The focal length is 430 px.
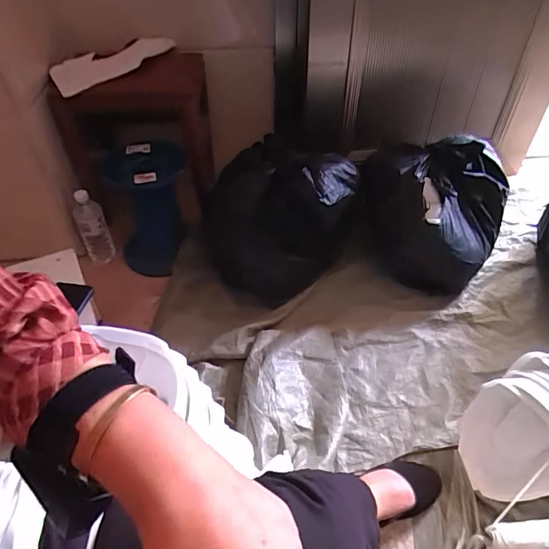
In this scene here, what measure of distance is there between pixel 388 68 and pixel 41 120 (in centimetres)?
88.0

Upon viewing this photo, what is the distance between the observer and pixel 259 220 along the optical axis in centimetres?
100.9

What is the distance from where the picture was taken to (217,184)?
3.343 ft

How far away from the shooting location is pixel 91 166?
1.02 metres

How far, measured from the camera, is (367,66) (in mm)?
1127

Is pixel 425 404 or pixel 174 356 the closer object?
pixel 174 356

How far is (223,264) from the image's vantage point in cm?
110.2

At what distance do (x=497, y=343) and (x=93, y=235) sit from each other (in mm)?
1021

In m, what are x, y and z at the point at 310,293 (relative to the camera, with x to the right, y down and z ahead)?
(0.090, 0.048, 1.063)

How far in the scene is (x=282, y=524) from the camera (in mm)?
254

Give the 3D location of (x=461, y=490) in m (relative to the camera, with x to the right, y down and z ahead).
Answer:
(0.328, 0.380, 0.757)

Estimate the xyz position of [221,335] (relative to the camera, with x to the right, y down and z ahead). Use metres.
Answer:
(-0.120, 0.139, 0.976)

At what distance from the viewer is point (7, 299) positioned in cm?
26.6

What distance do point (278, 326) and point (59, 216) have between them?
1.887 ft

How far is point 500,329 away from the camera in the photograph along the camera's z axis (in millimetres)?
1051

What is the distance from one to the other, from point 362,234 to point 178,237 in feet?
1.57

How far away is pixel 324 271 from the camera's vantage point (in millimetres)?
1067

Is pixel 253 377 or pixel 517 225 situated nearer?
pixel 253 377

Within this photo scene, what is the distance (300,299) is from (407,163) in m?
0.42

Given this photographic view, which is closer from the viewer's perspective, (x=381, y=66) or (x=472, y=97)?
(x=381, y=66)

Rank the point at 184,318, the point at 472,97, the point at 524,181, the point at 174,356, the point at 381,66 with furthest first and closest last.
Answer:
the point at 524,181, the point at 472,97, the point at 381,66, the point at 184,318, the point at 174,356

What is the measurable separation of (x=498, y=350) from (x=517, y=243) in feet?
1.37

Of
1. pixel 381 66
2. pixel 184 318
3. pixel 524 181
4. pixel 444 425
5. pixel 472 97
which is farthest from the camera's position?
pixel 524 181
